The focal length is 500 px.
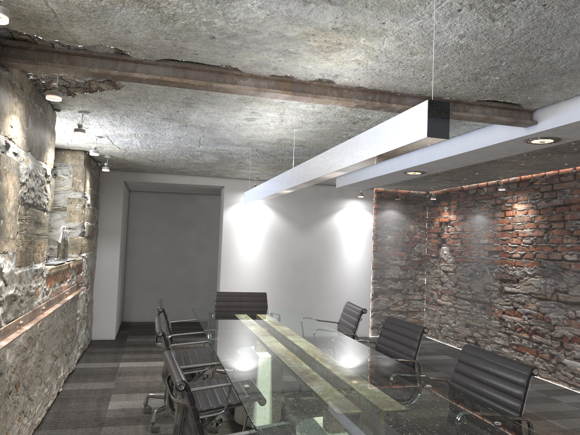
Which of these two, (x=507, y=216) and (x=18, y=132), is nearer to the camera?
(x=18, y=132)

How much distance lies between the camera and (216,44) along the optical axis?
2180 mm

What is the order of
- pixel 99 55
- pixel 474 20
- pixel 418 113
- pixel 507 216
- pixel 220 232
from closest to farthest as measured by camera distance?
pixel 418 113, pixel 474 20, pixel 99 55, pixel 507 216, pixel 220 232

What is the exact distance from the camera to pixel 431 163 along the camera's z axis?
4.22 meters

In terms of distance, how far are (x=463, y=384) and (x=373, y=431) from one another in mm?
949

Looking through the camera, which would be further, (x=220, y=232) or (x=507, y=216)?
(x=220, y=232)

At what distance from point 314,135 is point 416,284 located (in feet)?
9.40

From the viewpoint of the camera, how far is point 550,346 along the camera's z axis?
3955 mm

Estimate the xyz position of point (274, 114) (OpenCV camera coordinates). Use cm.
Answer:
(-10, -68, 332)

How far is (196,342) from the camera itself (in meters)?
3.10

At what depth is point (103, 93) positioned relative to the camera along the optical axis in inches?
118

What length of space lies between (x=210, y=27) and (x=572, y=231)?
3.17 metres

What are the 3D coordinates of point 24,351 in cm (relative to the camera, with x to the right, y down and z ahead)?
(-153, 77, 290)

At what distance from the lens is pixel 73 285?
176 inches

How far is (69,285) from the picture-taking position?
14.2 ft

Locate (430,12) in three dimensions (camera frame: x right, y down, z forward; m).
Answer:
(0.51, -0.74, 1.81)

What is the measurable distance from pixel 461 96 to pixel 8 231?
97.4 inches

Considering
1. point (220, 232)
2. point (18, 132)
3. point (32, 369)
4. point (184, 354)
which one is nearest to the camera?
point (18, 132)

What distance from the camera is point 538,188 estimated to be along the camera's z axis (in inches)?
164

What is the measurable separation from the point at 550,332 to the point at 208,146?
3.25 meters

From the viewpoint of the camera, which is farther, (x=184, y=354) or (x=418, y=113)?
(x=184, y=354)

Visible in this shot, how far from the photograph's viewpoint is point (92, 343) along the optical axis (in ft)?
19.9

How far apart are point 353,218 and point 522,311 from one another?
3246 mm
